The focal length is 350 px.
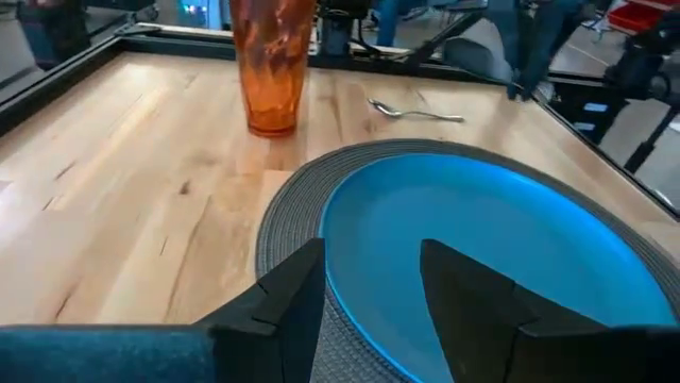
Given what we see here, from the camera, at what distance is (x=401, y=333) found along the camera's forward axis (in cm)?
22.9

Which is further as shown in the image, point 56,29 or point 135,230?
point 56,29

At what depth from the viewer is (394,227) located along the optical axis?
0.313m

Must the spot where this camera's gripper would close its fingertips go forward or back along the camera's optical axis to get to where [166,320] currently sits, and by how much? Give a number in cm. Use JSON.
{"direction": "forward", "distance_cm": 11.5}

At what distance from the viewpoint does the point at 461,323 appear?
0.255 feet

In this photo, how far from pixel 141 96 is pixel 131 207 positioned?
24.2cm

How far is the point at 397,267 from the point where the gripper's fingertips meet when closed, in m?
0.175

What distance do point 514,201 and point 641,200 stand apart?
0.185 meters

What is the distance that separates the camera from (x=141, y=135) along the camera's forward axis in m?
0.393

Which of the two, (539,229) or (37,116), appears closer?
(539,229)

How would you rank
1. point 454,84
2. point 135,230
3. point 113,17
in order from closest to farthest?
point 135,230 → point 454,84 → point 113,17

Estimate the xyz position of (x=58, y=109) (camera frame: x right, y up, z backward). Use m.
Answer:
(-0.349, 0.106, -0.419)

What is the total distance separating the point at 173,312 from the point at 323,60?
51.5cm

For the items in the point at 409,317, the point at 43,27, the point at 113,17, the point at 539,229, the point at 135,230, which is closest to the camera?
the point at 409,317

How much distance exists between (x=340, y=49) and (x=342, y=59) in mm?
17

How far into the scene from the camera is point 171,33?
635 millimetres

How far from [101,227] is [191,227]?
71 mm

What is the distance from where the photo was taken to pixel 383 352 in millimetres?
202

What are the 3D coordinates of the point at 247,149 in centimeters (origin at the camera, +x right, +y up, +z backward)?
(-10.9, 5.2, -39.4)

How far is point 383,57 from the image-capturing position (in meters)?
0.646

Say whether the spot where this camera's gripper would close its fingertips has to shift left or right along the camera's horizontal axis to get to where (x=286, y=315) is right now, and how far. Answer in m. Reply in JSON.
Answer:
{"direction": "left", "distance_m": 0.020}

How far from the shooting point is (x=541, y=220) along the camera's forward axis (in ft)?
1.103

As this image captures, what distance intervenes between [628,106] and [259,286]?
901mm

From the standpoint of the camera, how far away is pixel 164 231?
284 millimetres

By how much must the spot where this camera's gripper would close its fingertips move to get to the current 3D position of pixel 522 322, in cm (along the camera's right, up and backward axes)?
(2.1, -0.3, 5.1)

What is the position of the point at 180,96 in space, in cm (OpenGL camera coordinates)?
(-22.9, 13.9, -48.3)

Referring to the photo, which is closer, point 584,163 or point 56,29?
point 584,163
